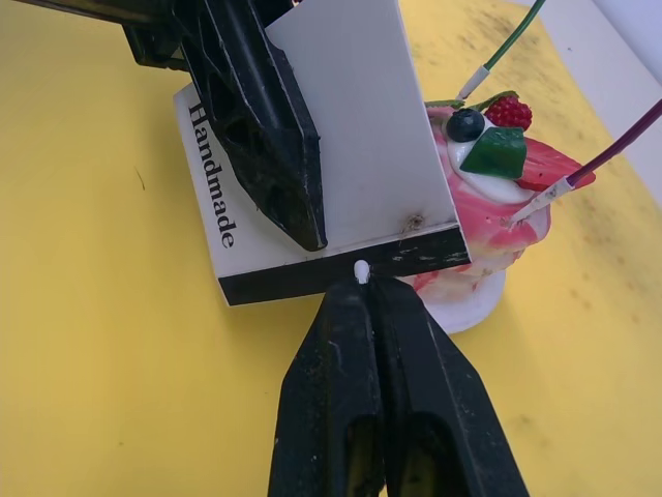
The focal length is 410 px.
Please compare pixel <291, 258> and the matchbox located at <367, 135> and say which is nearer to the camera.
a) pixel <291, 258>
b) the matchbox located at <367, 135>
Answer: b
How far back from the lens is the black strip located at <341, 268>?
a) 12 cm
b) 25 cm
c) 54 cm
d) 114 cm
Answer: a
How far does the camera sit from pixel <344, 48>?
a) 19 cm
b) 10 cm
Answer: b
I need the actual distance from the black strip located at <341, 268> to pixel <291, 258>, not the on-screen one. (Unit: centimeters) Roughly is fine.
Answer: 2 cm.
Identify whichever of pixel <249, 188> and pixel <353, 353> lies farther from the camera.
a) pixel <353, 353>
b) pixel <249, 188>
Answer: b
Does pixel <619, 19> or pixel <189, 257> sit farther from the camera?
a) pixel <619, 19>
b) pixel <189, 257>
Answer: a
